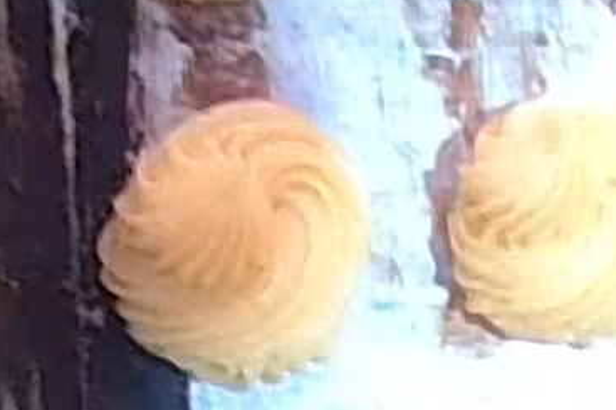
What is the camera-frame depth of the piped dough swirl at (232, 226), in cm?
20.0
